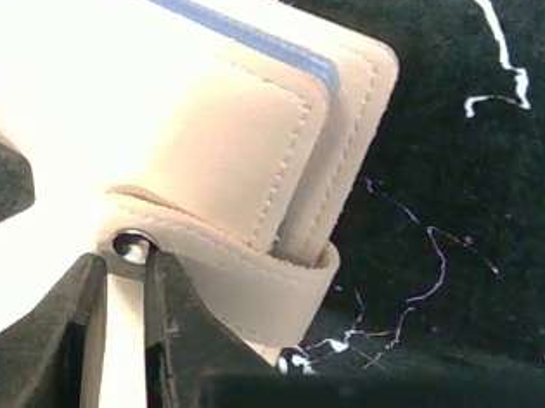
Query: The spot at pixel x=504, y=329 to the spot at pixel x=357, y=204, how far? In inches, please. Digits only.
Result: 1.4
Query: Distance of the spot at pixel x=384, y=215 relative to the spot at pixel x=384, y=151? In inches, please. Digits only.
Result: 0.5
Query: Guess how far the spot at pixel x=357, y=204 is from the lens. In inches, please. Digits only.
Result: 5.8
